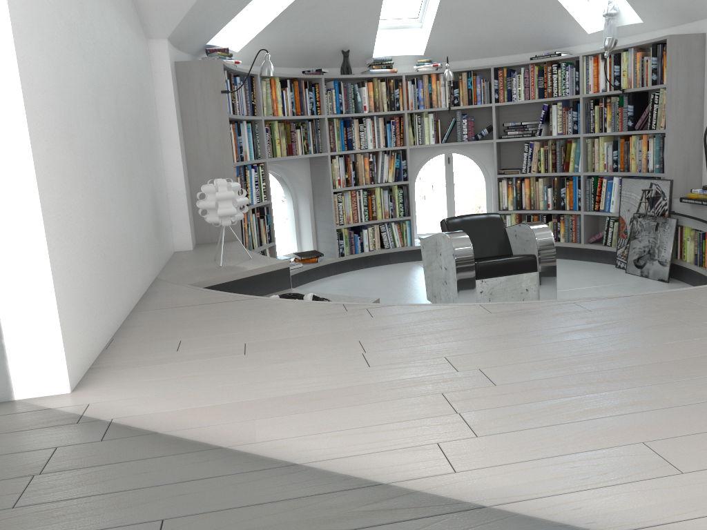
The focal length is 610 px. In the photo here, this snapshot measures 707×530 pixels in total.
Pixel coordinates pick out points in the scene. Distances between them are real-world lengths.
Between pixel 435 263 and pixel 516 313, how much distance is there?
247 cm

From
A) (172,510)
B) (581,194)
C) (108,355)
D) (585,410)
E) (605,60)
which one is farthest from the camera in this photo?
(581,194)

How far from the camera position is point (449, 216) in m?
7.24

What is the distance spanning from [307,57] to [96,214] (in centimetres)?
431

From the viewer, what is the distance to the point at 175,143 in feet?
14.2

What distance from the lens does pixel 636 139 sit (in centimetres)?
564

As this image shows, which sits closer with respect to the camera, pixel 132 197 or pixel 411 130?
pixel 132 197

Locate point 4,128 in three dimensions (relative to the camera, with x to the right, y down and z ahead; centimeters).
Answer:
(-99, -33, 174)

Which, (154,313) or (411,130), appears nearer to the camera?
(154,313)

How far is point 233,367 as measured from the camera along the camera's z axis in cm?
200

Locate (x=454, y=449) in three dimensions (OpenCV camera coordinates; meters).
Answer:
(0.23, 0.46, 1.38)

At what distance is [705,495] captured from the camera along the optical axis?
1143mm

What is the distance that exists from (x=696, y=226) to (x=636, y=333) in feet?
11.3

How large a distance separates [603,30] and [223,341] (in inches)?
200

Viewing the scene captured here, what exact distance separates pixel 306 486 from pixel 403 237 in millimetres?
5681

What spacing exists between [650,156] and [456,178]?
27.2 meters

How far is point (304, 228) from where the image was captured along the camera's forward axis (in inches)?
264

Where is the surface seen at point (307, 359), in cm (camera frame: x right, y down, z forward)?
(-15, 37, 202)

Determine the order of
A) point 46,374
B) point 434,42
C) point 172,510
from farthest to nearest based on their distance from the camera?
point 434,42
point 46,374
point 172,510

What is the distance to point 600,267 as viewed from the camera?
593cm

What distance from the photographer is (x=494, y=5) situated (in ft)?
19.7

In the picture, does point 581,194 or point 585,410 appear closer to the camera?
point 585,410

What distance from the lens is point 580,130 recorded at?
603 centimetres
